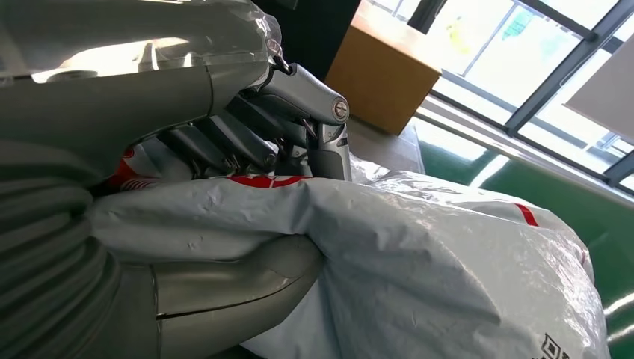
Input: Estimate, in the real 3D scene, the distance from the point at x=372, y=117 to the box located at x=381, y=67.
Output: Straight line: 59 mm.
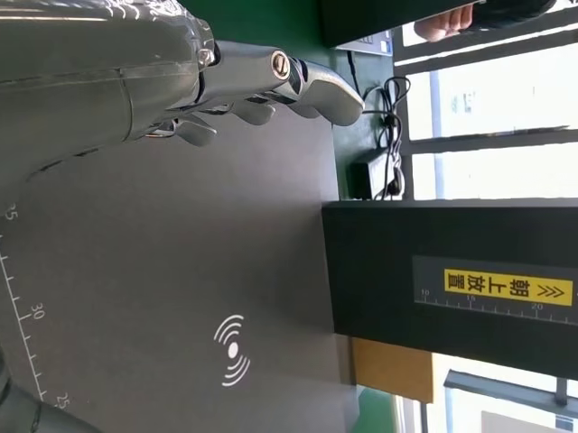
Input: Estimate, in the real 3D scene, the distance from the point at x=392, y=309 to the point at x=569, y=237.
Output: Straight line: 146 mm.
